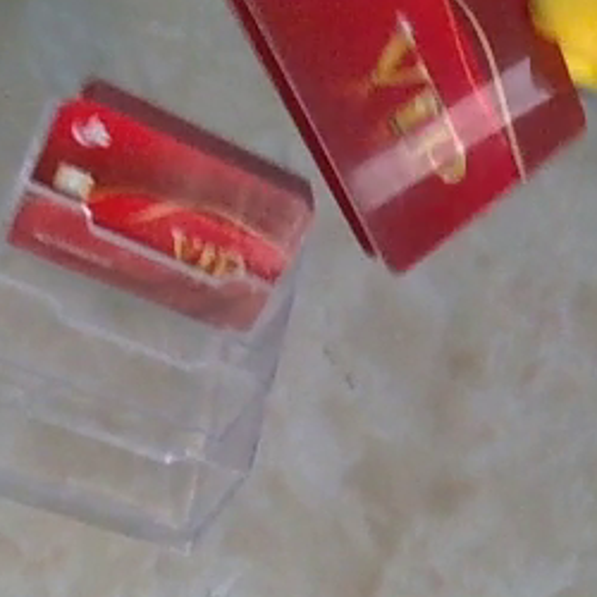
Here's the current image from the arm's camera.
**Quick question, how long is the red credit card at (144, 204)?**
The longest visible dimension of the red credit card at (144, 204) is 9.2 cm.

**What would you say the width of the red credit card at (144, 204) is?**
The span of the red credit card at (144, 204) from edge to edge is 6.1 cm.

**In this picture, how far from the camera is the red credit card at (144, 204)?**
The distance between the lens and the red credit card at (144, 204) is 31.8 cm.

